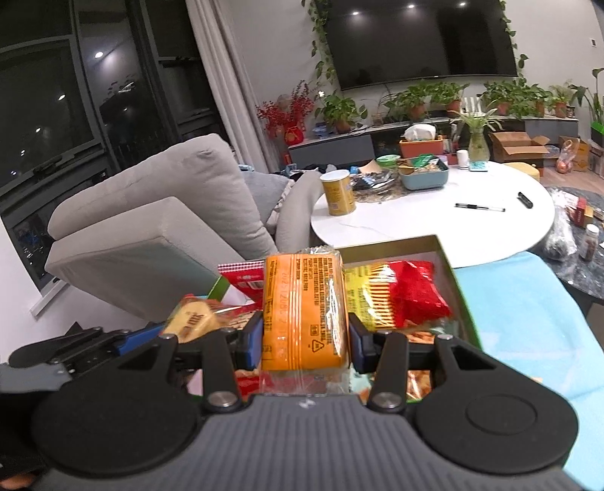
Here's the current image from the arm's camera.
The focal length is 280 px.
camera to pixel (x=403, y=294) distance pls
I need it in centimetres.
roughly 24.8 cm
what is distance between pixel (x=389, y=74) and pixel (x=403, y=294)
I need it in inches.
roughly 87.3 in
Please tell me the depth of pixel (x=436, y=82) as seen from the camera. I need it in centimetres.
roughly 176.2 cm
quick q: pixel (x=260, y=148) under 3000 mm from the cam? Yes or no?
yes
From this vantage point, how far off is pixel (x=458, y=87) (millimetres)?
roughly 1677 mm
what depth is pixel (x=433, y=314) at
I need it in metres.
roughly 0.228 m
